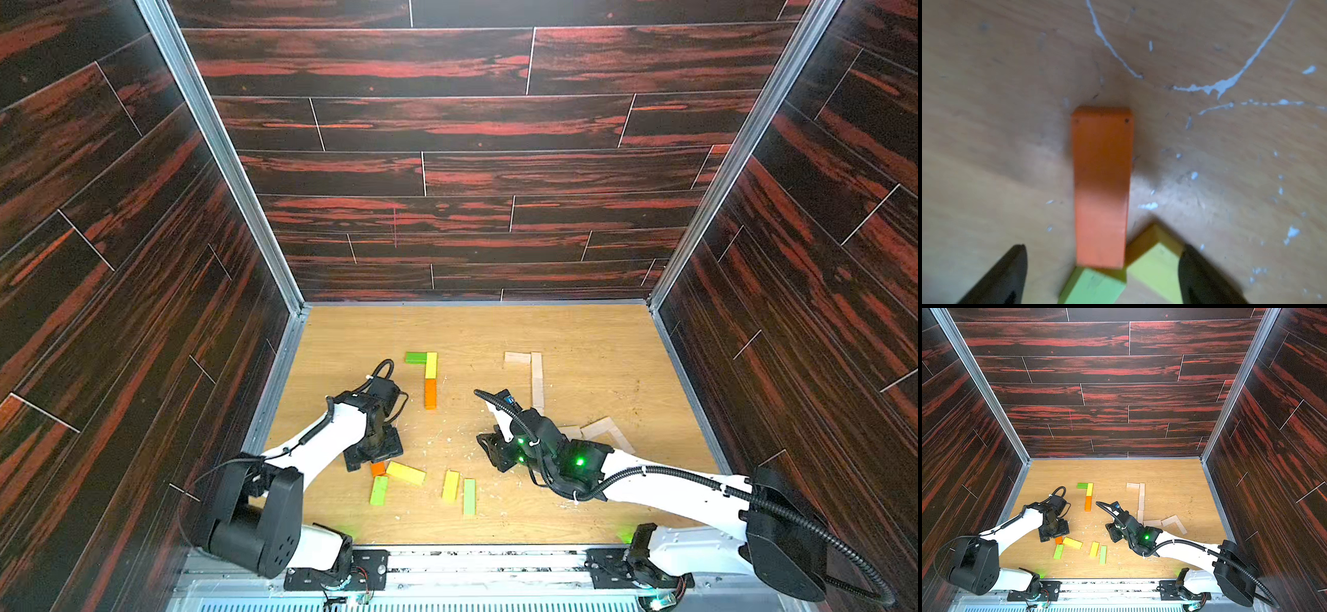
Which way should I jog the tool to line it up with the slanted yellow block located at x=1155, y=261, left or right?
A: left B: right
B: right
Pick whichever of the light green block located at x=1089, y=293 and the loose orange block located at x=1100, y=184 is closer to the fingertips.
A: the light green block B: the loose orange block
B: the loose orange block
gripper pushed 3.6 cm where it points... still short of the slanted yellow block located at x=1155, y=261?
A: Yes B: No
B: No
